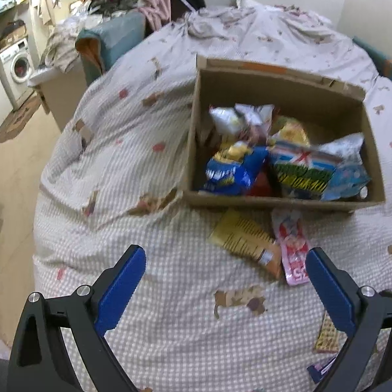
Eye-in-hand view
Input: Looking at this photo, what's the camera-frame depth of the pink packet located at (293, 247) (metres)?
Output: 0.256 metres.
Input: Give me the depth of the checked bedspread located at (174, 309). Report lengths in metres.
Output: The checked bedspread located at (174, 309) sits about 0.203 metres away.
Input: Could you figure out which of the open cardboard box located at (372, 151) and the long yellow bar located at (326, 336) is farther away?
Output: The open cardboard box is deeper.
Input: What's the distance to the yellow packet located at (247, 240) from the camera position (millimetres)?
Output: I'd say 252 millimetres.
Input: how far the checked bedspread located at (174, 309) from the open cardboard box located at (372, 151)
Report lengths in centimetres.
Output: Straight line: 35.9 centimetres.
